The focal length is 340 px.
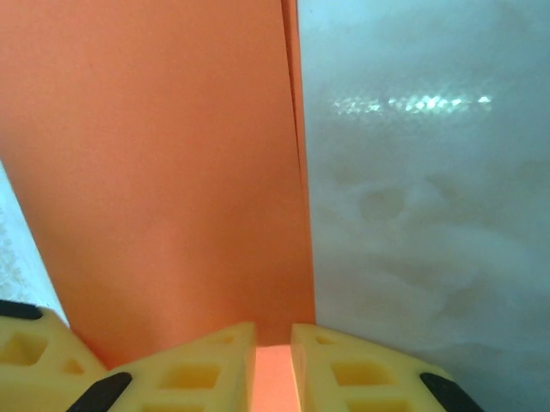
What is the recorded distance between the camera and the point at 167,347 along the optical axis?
10.3cm

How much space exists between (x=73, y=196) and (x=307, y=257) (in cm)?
6.4

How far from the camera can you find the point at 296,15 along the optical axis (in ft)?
0.204

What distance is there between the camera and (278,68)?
0.066 m

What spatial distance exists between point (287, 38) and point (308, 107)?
0.046ft

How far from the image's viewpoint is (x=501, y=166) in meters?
0.051

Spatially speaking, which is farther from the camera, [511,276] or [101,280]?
[101,280]

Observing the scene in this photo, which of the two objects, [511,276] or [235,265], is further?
[235,265]

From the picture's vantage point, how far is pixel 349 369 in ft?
0.231

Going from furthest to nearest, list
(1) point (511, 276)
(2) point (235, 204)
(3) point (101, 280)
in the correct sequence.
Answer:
(3) point (101, 280), (2) point (235, 204), (1) point (511, 276)

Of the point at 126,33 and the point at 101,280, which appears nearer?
the point at 126,33

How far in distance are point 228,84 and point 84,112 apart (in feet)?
0.122

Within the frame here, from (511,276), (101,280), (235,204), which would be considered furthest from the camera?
(101,280)

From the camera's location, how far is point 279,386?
9.6 centimetres

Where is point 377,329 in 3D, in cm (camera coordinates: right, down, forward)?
(2.2, 2.6, 7.4)

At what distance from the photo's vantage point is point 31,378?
0.082 metres

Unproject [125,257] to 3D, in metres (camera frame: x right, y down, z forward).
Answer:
(-0.042, 0.013, 0.094)

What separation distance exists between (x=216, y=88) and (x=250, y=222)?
3.0cm

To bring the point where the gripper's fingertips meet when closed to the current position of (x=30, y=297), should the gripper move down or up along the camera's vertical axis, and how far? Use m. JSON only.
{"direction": "down", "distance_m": 0.031}

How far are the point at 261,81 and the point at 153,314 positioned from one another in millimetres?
72

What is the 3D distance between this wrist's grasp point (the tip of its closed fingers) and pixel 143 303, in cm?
4.0

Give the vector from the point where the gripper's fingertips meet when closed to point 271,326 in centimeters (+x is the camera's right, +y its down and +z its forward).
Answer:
(-0.2, -0.5, -0.5)

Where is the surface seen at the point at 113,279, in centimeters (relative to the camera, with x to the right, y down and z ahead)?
(-4.7, 2.0, 9.8)

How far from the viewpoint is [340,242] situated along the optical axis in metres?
0.073

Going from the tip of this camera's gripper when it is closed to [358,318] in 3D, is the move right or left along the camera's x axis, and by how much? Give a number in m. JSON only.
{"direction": "right", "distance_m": 0.018}

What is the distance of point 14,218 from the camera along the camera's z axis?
0.213 metres
